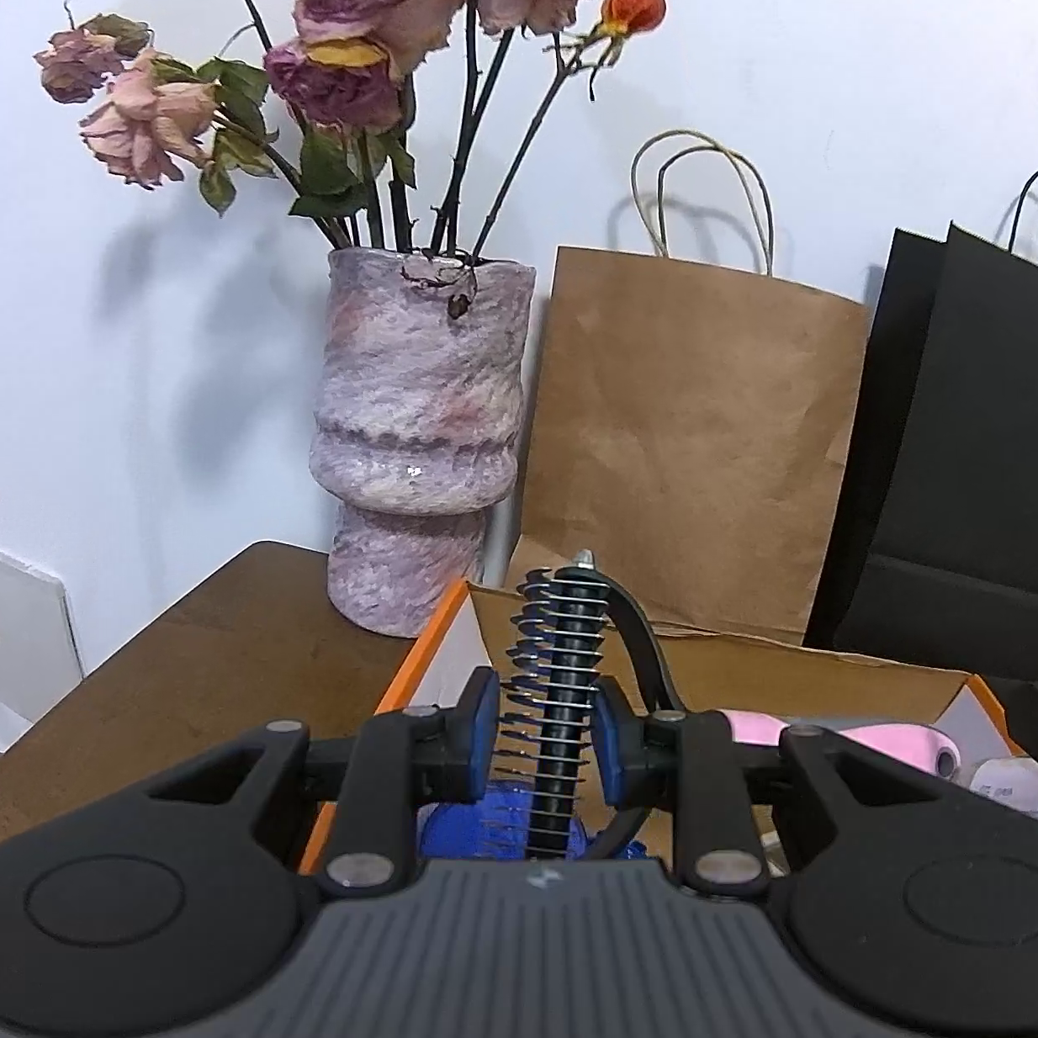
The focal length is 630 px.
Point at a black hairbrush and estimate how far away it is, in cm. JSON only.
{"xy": [564, 644], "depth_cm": 14.5}
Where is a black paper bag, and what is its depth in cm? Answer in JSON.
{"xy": [1014, 493], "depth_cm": 30.3}
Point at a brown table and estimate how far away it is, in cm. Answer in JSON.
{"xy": [156, 695], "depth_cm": 30.0}
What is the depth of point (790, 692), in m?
0.344
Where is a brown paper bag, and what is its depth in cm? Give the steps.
Position in the image: (685, 442)
Opposite edges: (533, 415), (842, 472)
Apparent size = √((842 − 533)² + (472 − 415)²) = 314 px
True size ≈ 20.2 cm
Distance = focal length × true size / apparent size = 630 × 20.2 / 314 = 40.5 cm
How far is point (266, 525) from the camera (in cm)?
52.3
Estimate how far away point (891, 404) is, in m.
0.327
